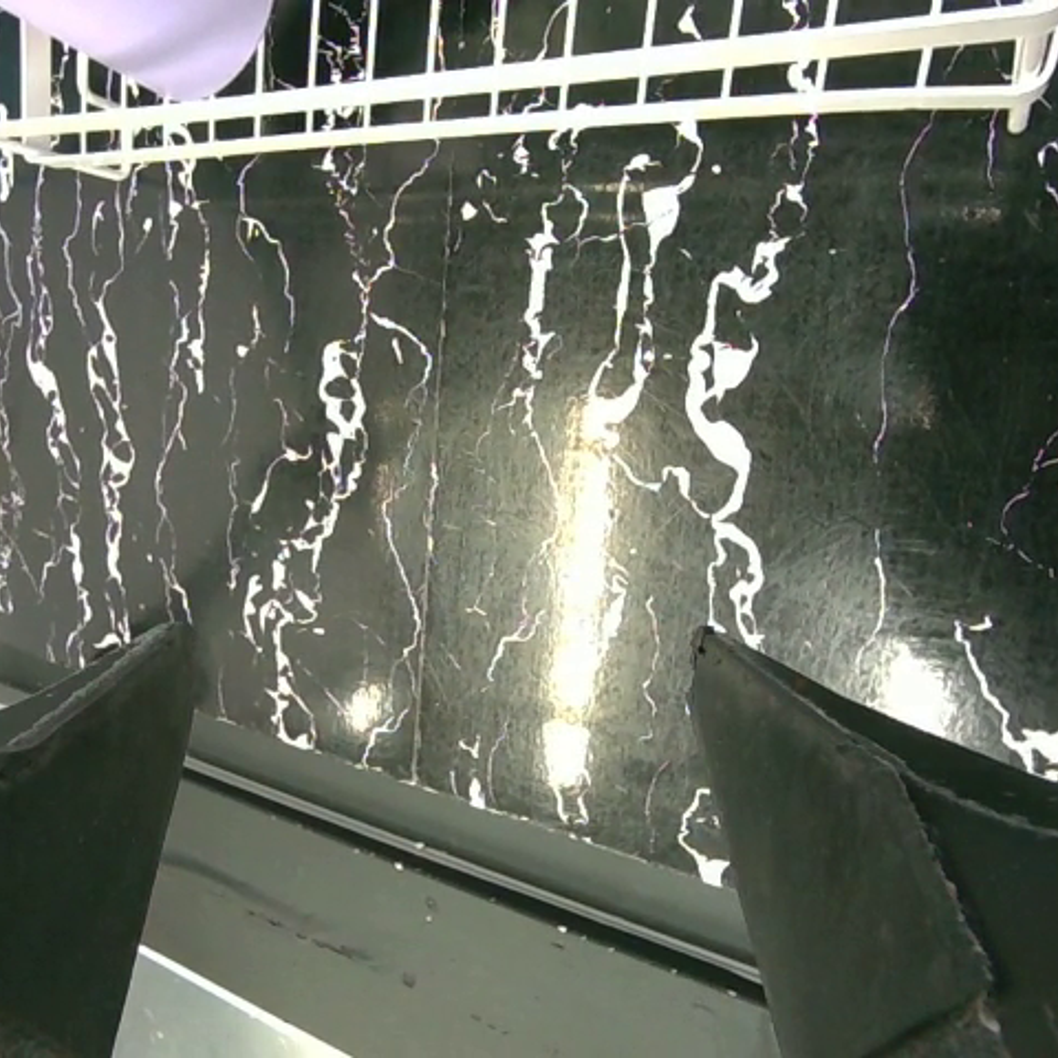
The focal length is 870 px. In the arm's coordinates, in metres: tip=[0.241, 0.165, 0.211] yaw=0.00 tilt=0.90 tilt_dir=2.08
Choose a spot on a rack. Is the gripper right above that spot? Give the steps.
Rack: pixel (347, 93)
Going straight down, the gripper lands at: (725, 536)
Gap right in the image ≈ -0.086 m
Gap up in the image ≈ 0.138 m
Image right, in the arm's axes = (cos(yaw), sin(yaw)) = (cos(0.00), sin(0.00)) = (1.000, 0.000)
Image up, in the arm's axes = (-sin(yaw), cos(yaw)) = (0.000, 1.000)
Move = gap right × image right + gap up × image up = -0.086 × (1.000, 0.000) + 0.138 × (0.000, 1.000) = (-0.086, 0.138) m
New position = tip + move = (0.241, 0.165) + (-0.086, 0.138) = (0.155, 0.303) m
Length of the move = √((-0.086)² + 0.138²) = 0.163 m
Lined up (within 0.02 m)? 0.163 ≥ 0.02, so no
